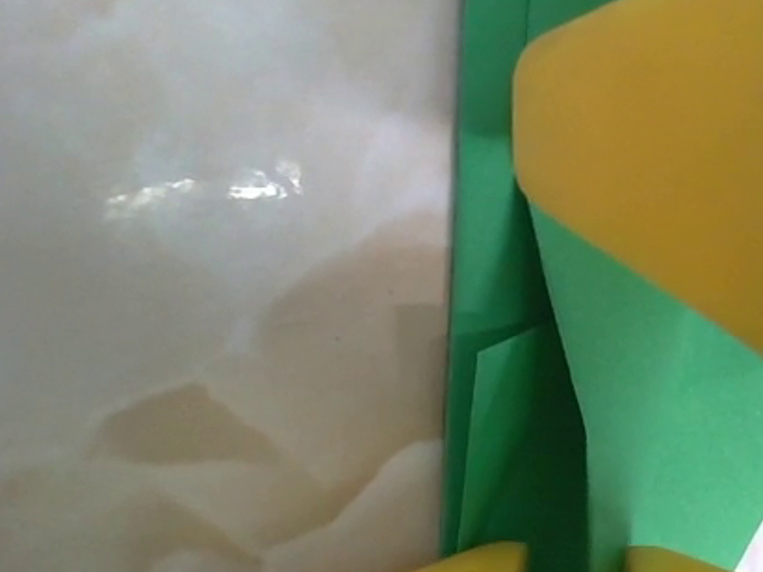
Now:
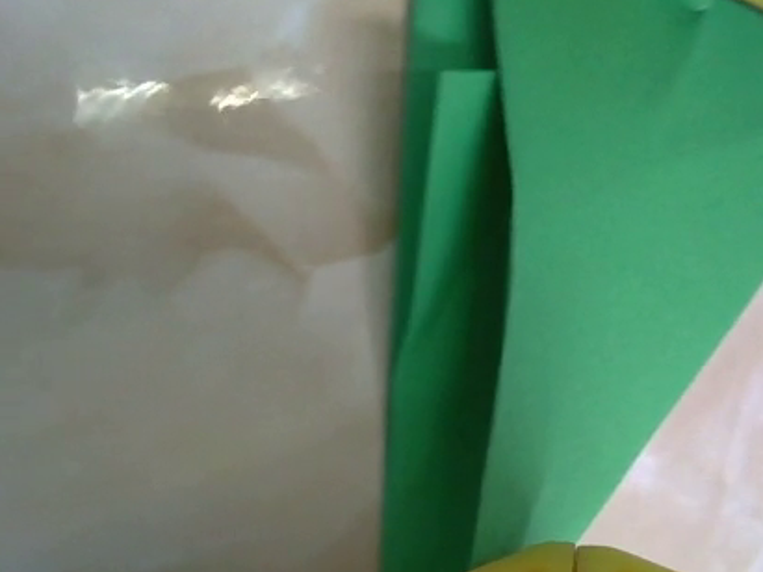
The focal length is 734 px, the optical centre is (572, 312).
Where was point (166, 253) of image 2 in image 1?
[116, 566]
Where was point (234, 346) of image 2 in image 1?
out of view
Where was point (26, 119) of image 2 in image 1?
out of view
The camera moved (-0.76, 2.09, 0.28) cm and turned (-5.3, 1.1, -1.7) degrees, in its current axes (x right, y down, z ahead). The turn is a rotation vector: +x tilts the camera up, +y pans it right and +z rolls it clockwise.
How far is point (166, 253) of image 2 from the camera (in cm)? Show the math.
Match in image 1: (116, 566)
Lens distortion: too large to triangulate
Depth ≈ 6.4 cm
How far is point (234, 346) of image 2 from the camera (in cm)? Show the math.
Match in image 1: out of view, so can't triangulate
Depth ≈ 6.9 cm
